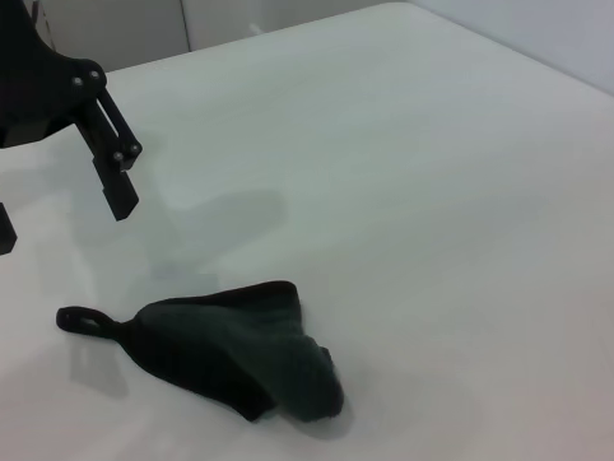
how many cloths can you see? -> there's just one cloth.
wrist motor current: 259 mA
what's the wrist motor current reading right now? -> the wrist motor current is 259 mA.
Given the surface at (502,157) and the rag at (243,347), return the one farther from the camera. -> surface at (502,157)
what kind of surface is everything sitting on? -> it's a smooth, plain white surface.
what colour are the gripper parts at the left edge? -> they're black.
